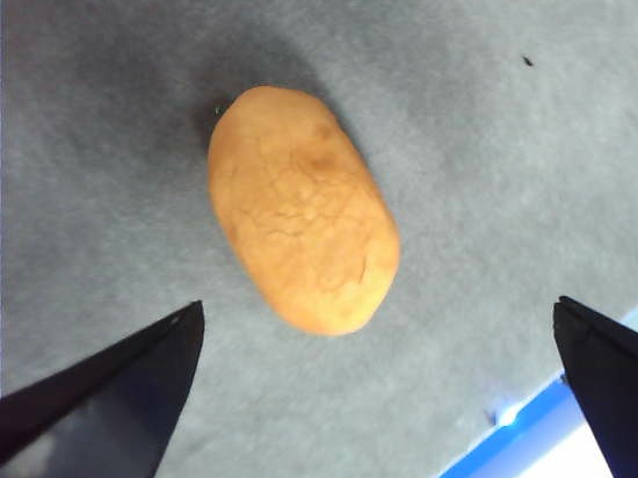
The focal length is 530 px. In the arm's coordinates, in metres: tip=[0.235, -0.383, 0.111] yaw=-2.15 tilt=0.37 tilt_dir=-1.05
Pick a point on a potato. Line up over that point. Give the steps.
Potato: pixel (305, 218)
Going straight down, the gripper lands at: (358, 287)
Gap right in the picture ~ -0.017 m
Gap up in the picture ~ 0.024 m
Picture right, in the arm's axes = (cos(yaw), sin(yaw)) = (cos(-2.15), sin(-2.15)) = (-0.547, -0.837)
Picture up, in the arm's axes = (-sin(yaw), cos(yaw)) = (0.837, -0.547)
Move = gap right * picture right + gap up * picture up = -0.017 * (-0.547, -0.837) + 0.024 * (0.837, -0.547) = (0.029, 0.001) m
Goal = tip + move = (0.235, -0.383) + (0.029, 0.001) = (0.264, -0.382) m
Length of the move = sqrt(0.029**2 + 0.001**2) = 0.029 m
Lined up to begin with (within 0.02 m)? 0.029 >= 0.02, so no
